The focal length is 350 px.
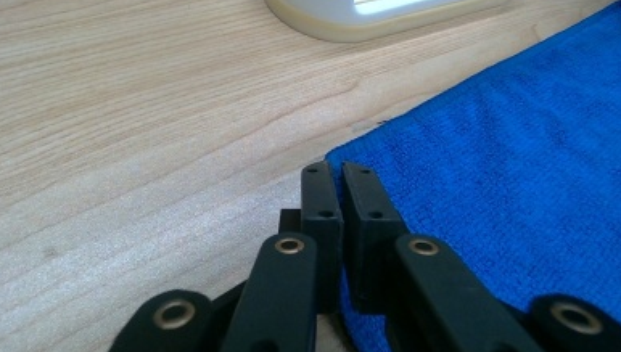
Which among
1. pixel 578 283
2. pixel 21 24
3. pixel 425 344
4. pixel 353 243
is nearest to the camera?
pixel 425 344

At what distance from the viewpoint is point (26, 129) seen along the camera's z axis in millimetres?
109

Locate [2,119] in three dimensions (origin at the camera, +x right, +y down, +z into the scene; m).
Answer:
(-0.099, -0.018, 0.109)

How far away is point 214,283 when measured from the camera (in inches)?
3.92

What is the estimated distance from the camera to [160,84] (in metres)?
0.130

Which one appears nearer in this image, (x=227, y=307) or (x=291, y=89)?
(x=227, y=307)

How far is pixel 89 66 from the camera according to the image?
126mm

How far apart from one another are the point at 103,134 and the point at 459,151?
126 millimetres

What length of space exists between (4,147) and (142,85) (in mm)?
47

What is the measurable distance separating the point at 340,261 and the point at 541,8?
0.779 ft

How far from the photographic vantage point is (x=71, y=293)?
91 mm

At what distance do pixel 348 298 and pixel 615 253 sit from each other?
0.094 meters

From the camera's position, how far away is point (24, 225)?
0.096m

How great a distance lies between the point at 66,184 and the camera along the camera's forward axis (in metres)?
0.104

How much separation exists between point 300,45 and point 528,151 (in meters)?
0.106

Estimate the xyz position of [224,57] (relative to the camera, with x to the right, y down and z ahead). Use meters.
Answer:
(-0.036, -0.049, 0.143)

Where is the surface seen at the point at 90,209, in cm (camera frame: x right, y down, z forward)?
(-6.6, 1.0, 10.2)

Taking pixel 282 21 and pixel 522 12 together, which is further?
pixel 522 12

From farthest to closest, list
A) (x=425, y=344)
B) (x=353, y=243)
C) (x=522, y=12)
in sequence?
(x=522, y=12) → (x=353, y=243) → (x=425, y=344)

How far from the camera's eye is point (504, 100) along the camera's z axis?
16.3cm

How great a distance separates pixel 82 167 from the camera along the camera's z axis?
108mm

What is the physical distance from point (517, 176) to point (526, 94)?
62 mm
